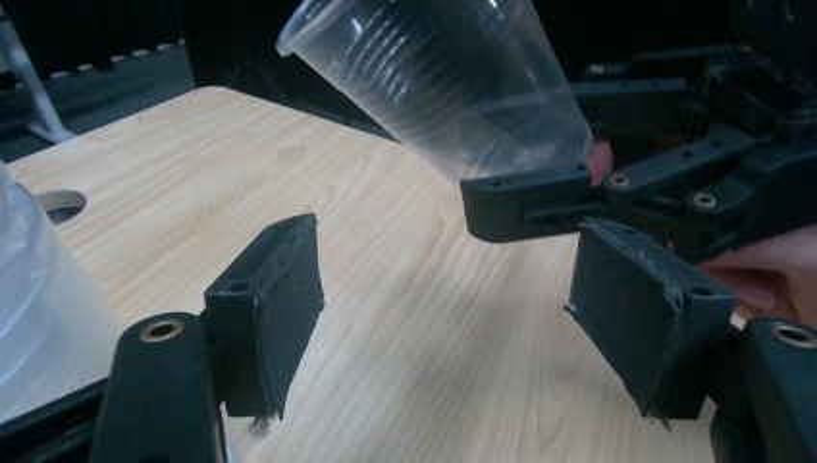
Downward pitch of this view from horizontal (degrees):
40 degrees
